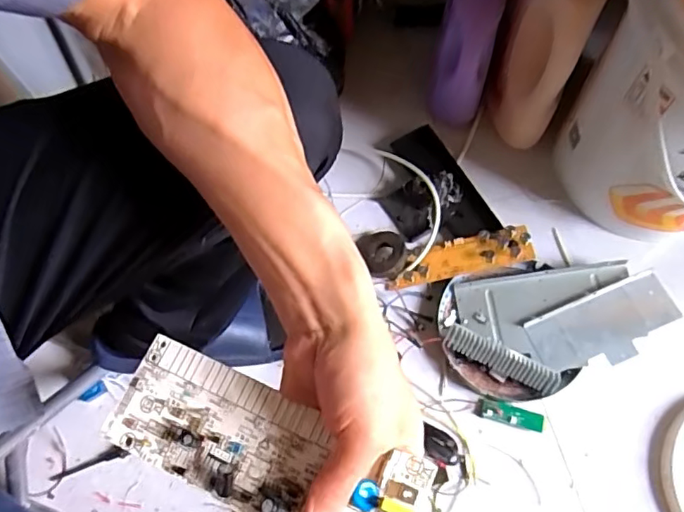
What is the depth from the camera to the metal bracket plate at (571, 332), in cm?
75.3
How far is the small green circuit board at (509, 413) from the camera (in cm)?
73.7
